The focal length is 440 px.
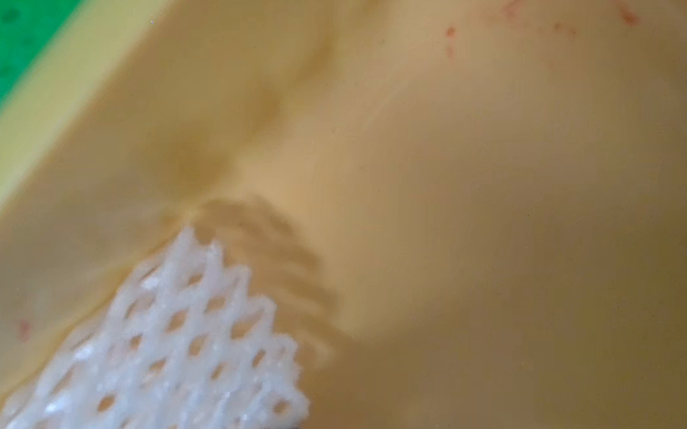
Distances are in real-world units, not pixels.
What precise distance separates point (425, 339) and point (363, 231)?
0.088ft

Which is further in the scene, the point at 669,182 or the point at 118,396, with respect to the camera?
the point at 669,182

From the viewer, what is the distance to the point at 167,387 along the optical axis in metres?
0.088

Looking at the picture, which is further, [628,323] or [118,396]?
[628,323]

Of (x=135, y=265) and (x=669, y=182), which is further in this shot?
(x=669, y=182)

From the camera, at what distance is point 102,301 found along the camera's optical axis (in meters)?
0.082

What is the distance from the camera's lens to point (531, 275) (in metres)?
0.105

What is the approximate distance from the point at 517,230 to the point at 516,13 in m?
0.043

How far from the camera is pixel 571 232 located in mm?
105

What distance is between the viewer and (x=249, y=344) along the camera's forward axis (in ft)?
0.312

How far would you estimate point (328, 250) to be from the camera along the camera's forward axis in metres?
0.100

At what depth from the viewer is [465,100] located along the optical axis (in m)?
0.101

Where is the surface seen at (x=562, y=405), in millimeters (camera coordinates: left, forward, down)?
(-47, 108, 40)

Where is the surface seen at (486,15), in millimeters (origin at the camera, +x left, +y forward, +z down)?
(-29, 99, -39)

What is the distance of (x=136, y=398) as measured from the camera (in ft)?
0.281

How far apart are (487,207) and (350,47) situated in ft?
0.144

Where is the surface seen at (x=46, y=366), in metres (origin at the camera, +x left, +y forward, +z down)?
(0.059, 0.078, 0.028)

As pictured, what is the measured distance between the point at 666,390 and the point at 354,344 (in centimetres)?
6.8

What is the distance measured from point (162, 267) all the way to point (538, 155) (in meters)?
0.083

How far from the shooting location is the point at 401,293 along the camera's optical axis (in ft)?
0.336
